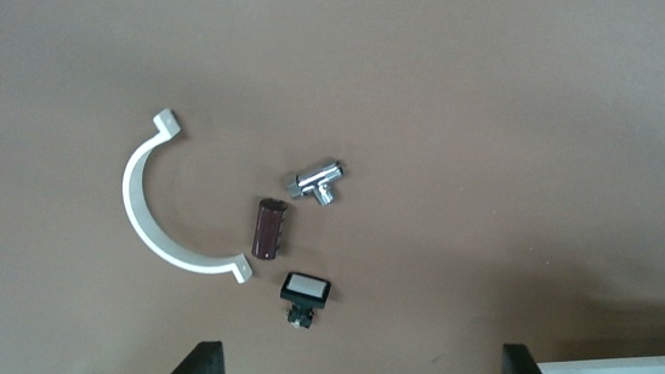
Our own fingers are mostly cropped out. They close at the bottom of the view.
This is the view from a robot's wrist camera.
So how far away from us is the brown cylinder in this picture in millimetres? Just the number.
=> 489
Checking alignment with the brown cylinder: does the arm go left or right?
=> left
